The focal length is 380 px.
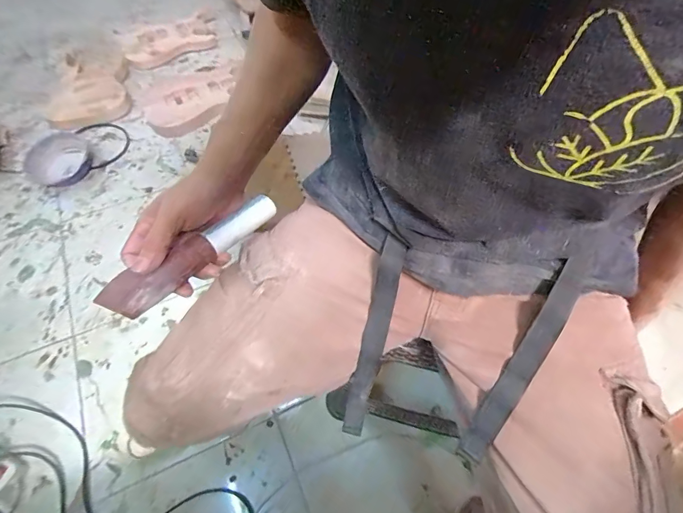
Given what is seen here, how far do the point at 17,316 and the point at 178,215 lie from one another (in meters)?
0.905

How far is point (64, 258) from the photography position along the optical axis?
3.407 ft

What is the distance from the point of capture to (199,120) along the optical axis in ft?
4.492

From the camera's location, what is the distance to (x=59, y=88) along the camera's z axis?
1413 millimetres

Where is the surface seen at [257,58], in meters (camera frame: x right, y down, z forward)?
(-0.090, -0.210, 0.399)

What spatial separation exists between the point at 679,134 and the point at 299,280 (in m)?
0.320

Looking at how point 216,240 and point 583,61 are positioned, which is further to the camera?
point 216,240

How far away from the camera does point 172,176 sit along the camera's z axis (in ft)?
4.072

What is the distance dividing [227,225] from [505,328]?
0.309m

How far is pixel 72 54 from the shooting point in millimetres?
1545

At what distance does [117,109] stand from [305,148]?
0.800m

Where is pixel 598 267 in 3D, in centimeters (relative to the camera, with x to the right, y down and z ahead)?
(23.5, 1.0, 34.3)

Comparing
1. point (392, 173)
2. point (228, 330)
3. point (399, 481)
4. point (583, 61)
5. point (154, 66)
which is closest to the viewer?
point (583, 61)

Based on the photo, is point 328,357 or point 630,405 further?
point 328,357

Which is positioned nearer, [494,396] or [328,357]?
[494,396]

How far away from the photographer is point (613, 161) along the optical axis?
19.3 cm

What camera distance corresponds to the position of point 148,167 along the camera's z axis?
1.238 meters

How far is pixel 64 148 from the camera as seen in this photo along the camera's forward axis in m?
1.206

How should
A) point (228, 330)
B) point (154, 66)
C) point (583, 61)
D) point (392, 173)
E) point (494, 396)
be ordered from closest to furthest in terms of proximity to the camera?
point (583, 61) < point (392, 173) < point (494, 396) < point (228, 330) < point (154, 66)

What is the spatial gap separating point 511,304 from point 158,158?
1247 millimetres

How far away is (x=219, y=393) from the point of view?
1.360ft

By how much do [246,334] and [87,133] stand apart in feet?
4.165

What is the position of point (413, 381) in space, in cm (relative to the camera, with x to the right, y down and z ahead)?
(16.3, 28.2, 84.8)
